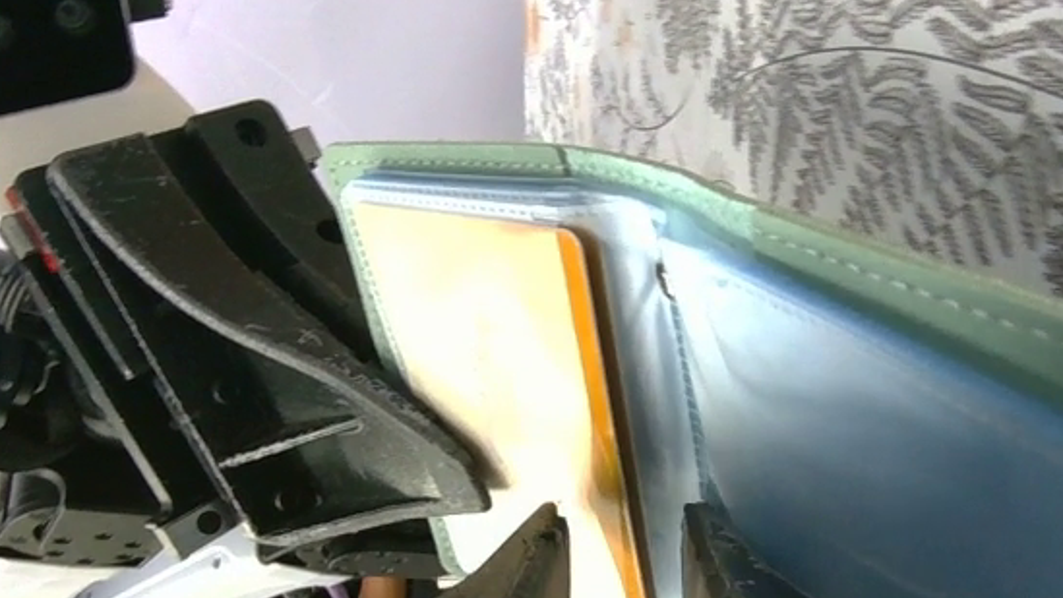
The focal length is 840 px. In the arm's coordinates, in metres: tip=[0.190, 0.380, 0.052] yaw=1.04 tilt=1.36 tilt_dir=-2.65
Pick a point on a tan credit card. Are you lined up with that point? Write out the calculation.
Tan credit card: at (475, 281)
Spot straight below the gripper: (639, 517)
Gap right in the image ~ -0.019 m
Gap up in the image ~ 0.040 m
Image right, in the arm's axes = (cos(yaw), sin(yaw)) = (cos(1.04), sin(1.04)) = (0.506, 0.862)
Image up, in the arm's axes = (-sin(yaw), cos(yaw)) = (-0.862, 0.506)
Move = gap right * image right + gap up * image up = -0.019 * (0.506, 0.862) + 0.040 * (-0.862, 0.506) = (-0.044, 0.004) m
New position = tip + move = (0.190, 0.380) + (-0.044, 0.004) = (0.146, 0.384) m
Length of the move = sqrt((-0.044)**2 + 0.004**2) = 0.044 m
Lined up (within 0.02 m)? 0.044 >= 0.02, so no
